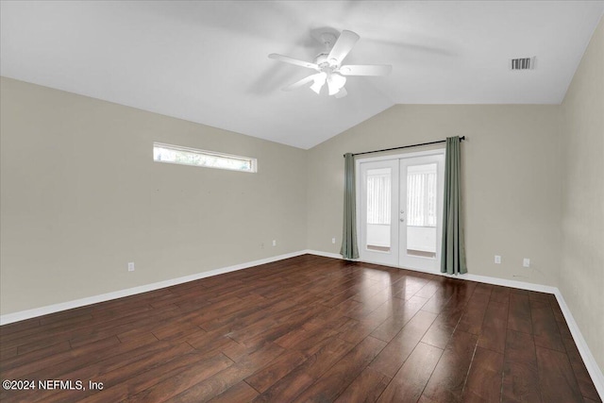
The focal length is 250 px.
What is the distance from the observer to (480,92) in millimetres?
3518

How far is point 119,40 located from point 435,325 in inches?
168

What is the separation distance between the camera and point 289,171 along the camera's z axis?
19.2 ft

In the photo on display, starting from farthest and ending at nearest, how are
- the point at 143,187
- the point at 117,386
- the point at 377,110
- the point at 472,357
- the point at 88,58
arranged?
the point at 377,110
the point at 143,187
the point at 88,58
the point at 472,357
the point at 117,386

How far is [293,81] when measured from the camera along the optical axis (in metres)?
3.60

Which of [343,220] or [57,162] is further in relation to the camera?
[343,220]

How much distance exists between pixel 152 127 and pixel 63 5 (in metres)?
1.76

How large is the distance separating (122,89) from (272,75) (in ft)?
6.18

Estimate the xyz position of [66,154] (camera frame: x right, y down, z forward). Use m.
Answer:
(-2.83, -0.57, 3.00)

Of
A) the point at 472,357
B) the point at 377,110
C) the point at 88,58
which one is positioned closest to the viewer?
the point at 472,357

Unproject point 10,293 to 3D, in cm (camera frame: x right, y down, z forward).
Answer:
(-312, 98, 267)

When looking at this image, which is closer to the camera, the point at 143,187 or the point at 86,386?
the point at 86,386

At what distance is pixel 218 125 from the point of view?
441cm

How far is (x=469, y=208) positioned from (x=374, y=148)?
2050mm

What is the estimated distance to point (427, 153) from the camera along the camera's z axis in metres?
4.50

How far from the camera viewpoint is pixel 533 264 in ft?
11.8

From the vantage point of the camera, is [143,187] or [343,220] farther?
[343,220]

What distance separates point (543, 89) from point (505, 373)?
10.9 feet

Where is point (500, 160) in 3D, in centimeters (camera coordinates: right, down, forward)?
(305, -62, 383)

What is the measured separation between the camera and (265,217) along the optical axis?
17.4ft

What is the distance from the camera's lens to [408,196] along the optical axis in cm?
473

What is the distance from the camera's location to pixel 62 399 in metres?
1.63

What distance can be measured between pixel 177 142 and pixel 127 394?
3296 mm
